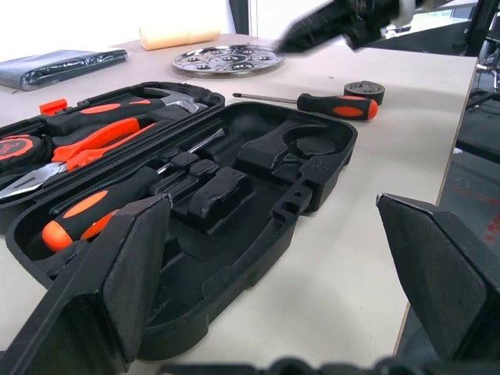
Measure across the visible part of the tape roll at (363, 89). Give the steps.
Actual span ≈ 5.2 cm
Edges: (345, 84), (383, 95)
Span in the image = sqrt((383 - 345)^2 + (95 - 84)^2) = 40 px
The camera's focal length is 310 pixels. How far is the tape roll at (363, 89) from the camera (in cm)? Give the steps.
Depth = focal length * actual span / span in the image = 310 * 5.2 / 40 = 40.3 cm
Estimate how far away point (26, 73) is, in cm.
48.1
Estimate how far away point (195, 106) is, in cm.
33.2
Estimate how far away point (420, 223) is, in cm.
8.0
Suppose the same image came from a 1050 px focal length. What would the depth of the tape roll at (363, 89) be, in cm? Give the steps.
Depth = focal length * actual span / span in the image = 1050 * 5.2 / 40 = 136.5 cm
